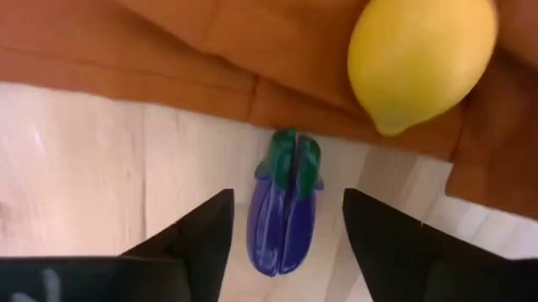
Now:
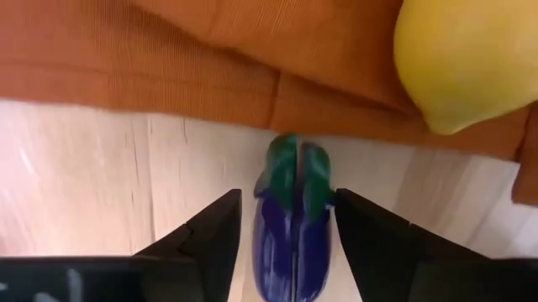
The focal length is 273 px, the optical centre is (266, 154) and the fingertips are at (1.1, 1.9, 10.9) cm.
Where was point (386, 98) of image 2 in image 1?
[343, 102]
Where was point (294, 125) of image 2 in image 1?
[270, 121]
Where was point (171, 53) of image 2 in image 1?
[167, 55]
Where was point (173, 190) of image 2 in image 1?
[165, 172]
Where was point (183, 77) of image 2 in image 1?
[177, 75]
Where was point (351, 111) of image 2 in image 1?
[317, 112]
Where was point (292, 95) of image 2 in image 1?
[269, 96]
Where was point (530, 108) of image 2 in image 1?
[460, 115]
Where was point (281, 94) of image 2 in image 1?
[259, 95]
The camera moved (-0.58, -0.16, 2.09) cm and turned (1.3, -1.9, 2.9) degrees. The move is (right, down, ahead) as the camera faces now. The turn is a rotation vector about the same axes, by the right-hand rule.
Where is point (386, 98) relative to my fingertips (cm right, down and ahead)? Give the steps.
Same point in image 1: (343, 102)
Lens distortion: small
Without the rotation = (343, 102) rotated by (-1.3, 1.9, -2.9) degrees = (350, 104)
Disparity in x = 350 − 386 = -36 px
Pixels from centre = 350 − 266 = 84 px
Depth = (focal length × move right − pixels from centre × move ahead) / disparity = (273 × (-0.58) − 84 × 2.09) / (-36) = (-158.34 − 175.56) / (-36) = -333.9 / (-36) = 9.3 cm
Right of the camera = (x − centre x) × depth / focal length = (386 − 266) × 9.3 / 273 = 4.1 cm
Down from the camera = (y − centre y) × depth / focal length = (98 − 154) × 9.3 / 273 = -1.9 cm
Offset = (right, down, depth) − fingertips = (4.1, -1.9, 9.3) − (1.1, 1.9, 10.9) = (3.0, -3.8, -1.6) cm
Is that point where the fingertips would close? no
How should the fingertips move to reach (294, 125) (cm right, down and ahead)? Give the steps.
Same point in image 1: (270, 121)
Lens distortion: small
Without the rotation = (270, 121) rotated by (-1.3, 1.9, -2.9) degrees = (278, 127)
Disparity in x = 278 − 294 = -16 px
Pixels from centre = 278 − 266 = 12 px
Depth = (focal length × move right − pixels from centre × move ahead) / disparity = (273 × (-0.58) − 12 × 2.09) / (-16) = (-158.34 − 25.08) / (-16) = -183.42 / (-16) = 11.5 cm
Right of the camera = (x − centre x) × depth / focal length = (294 − 266) × 11.5 / 273 = 1.2 cm
Down from the camera = (y − centre y) × depth / focal length = (125 − 154) × 11.5 / 273 = -1.2 cm
Offset = (right, down, depth) − fingertips = (1.2, -1.2, 11.5) − (1.1, 1.9, 10.9) = (0.1, -3.1, 0.6) cm
Is that point where the fingertips would close? no
